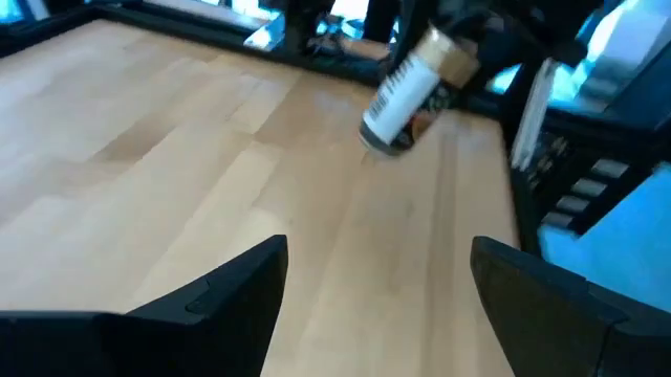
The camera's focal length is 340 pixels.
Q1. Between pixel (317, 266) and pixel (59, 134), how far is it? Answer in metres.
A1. 0.336m.

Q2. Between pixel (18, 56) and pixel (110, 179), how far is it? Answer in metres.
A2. 0.313m.

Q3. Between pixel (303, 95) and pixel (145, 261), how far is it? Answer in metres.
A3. 0.321m.

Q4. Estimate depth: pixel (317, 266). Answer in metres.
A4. 0.313m.

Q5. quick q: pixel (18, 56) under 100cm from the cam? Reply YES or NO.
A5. YES.

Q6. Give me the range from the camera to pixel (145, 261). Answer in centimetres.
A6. 29.2cm.

